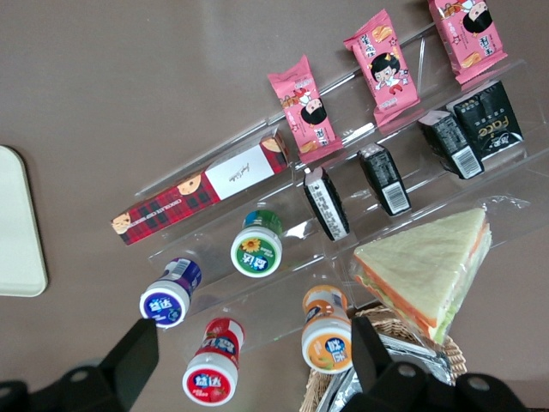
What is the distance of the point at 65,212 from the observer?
0.540 meters

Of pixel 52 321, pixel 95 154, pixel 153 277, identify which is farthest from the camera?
pixel 52 321

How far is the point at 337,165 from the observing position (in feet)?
1.349

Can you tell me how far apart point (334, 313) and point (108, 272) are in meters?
0.423

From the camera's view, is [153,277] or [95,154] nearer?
[95,154]

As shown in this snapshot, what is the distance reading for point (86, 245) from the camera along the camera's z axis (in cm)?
55.5

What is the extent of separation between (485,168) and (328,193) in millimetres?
179

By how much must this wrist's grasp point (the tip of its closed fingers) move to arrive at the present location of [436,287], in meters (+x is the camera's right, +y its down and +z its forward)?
(0.144, 0.016, 0.125)

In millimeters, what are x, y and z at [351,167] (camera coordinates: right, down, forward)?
(95, -51, 432)

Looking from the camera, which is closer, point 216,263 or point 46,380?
point 216,263

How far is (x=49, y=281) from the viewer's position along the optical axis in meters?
0.580

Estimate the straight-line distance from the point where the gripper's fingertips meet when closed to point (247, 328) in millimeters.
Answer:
273

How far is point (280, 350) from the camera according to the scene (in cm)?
59.5

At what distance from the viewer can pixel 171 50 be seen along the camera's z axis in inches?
18.09

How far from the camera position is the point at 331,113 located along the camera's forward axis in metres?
0.470

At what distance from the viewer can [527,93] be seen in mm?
447

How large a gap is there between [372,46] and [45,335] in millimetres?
731

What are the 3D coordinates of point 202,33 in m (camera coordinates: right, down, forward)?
(-0.104, -0.239, 0.451)

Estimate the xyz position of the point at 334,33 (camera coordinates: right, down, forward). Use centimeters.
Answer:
(7.5, -23.2, 44.1)

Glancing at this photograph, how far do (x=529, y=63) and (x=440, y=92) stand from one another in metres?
0.120

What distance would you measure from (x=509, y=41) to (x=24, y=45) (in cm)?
66.8

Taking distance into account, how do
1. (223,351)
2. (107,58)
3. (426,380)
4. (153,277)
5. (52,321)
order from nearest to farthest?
(426,380), (223,351), (107,58), (153,277), (52,321)

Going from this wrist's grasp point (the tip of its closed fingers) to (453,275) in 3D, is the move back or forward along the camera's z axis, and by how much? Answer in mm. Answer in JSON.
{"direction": "forward", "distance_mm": 131}

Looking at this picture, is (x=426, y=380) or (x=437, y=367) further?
(x=437, y=367)

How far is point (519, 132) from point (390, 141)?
5.54 inches

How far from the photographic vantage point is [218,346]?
0.354m

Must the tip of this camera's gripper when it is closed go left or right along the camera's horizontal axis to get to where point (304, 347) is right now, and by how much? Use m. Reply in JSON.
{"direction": "right", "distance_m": 0.034}
